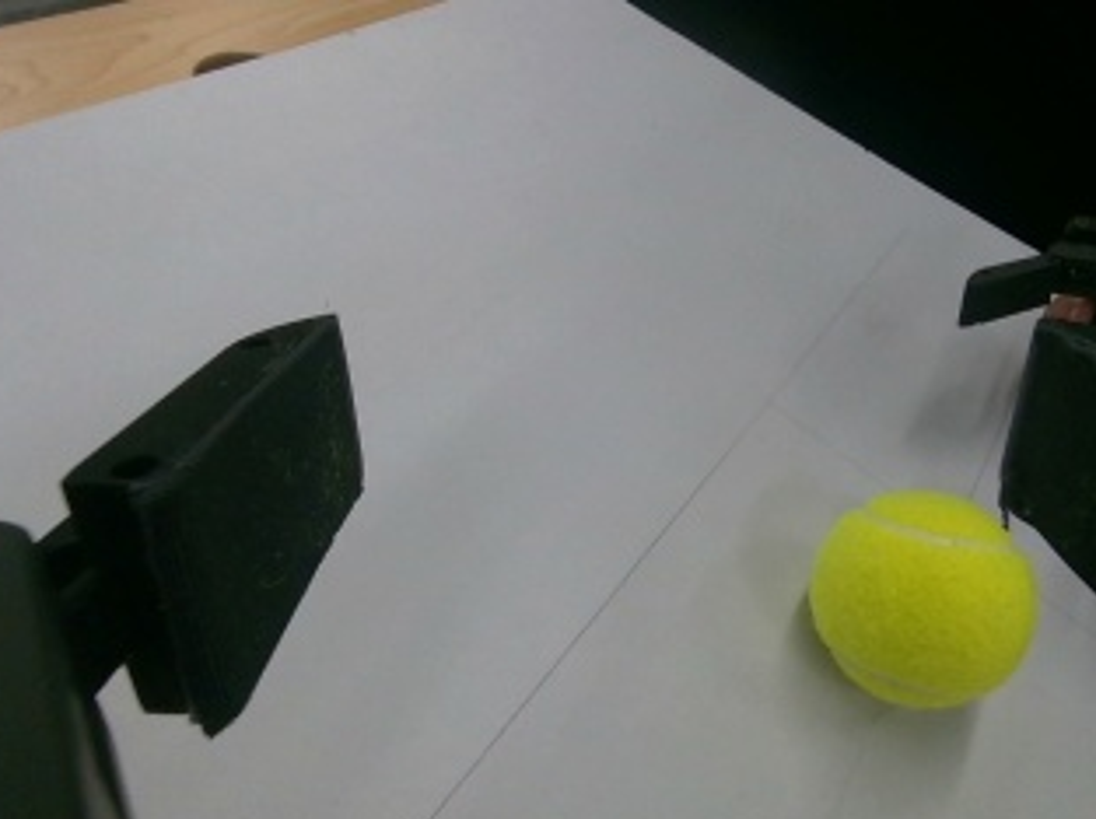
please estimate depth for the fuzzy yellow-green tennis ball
approximately 21.4cm

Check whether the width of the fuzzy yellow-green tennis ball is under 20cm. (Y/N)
Y

